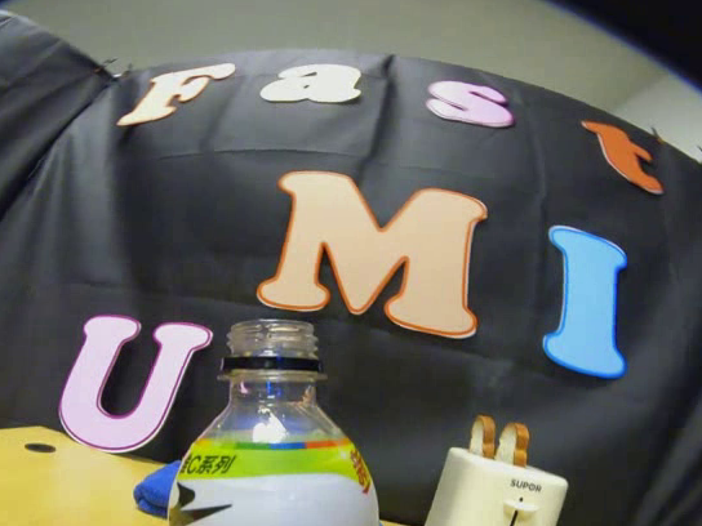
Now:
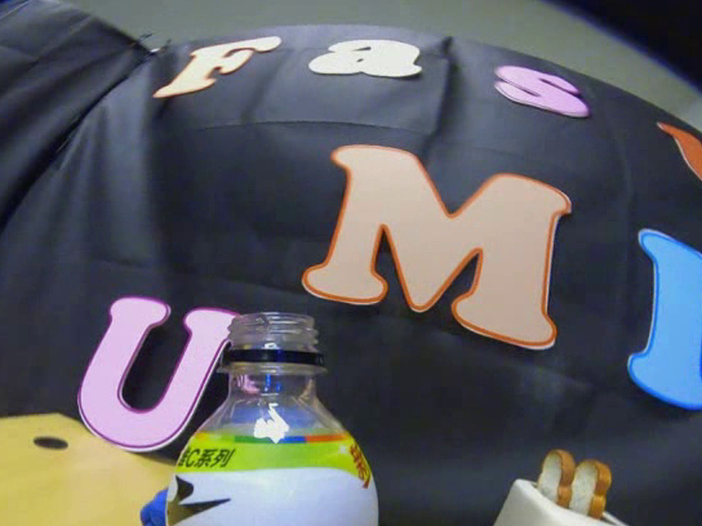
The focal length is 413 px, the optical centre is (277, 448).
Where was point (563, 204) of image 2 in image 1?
[479, 211]
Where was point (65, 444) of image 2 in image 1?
[52, 448]
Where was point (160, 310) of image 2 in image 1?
[131, 326]
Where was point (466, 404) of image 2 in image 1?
[403, 389]
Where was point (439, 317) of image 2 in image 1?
[374, 317]
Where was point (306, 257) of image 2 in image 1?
[259, 272]
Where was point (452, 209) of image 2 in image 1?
[382, 224]
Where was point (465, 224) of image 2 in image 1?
[393, 237]
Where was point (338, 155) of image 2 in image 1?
[285, 181]
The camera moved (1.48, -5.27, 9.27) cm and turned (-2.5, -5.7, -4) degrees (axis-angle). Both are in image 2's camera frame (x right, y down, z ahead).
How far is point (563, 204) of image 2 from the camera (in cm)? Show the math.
Match in image 1: (479, 211)
Lens distortion: too large to triangulate
Depth ≈ 41.4 cm
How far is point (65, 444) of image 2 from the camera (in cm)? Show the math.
Match in image 1: (52, 448)
Lens distortion: too large to triangulate
Depth ≈ 66.2 cm
